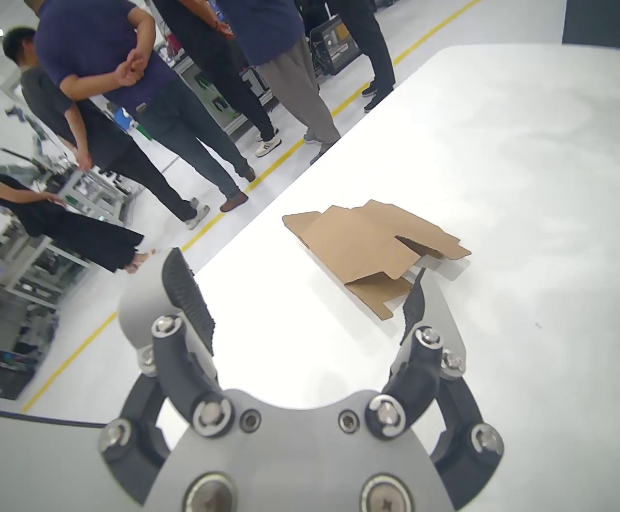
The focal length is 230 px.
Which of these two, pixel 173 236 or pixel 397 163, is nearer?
pixel 397 163

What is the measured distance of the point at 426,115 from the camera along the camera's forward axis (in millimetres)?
422

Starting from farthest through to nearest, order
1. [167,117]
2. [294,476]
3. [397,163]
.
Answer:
[167,117]
[397,163]
[294,476]

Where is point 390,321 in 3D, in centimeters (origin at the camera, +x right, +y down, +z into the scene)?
(10.1, 7.1, 26.6)

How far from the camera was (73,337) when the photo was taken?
7.227ft

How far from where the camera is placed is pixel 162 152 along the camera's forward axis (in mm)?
4275

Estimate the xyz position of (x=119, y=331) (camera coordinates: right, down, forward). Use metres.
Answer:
(-1.489, 0.591, 1.818)

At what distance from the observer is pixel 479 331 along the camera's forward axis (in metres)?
0.219

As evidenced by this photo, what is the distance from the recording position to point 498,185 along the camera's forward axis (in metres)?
0.286

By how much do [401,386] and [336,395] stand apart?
21.4 cm

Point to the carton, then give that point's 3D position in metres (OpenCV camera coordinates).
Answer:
(368, 242), at (0.077, -0.019, 0.271)

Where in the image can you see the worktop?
[508,145]

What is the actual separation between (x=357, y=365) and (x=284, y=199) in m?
0.361

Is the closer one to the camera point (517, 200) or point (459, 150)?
point (517, 200)

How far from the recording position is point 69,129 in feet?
4.680

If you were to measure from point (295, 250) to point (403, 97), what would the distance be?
0.419 meters

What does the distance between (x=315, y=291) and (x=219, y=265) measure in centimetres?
24.7

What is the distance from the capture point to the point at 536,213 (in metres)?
0.247

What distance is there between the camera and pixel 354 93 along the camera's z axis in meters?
1.977
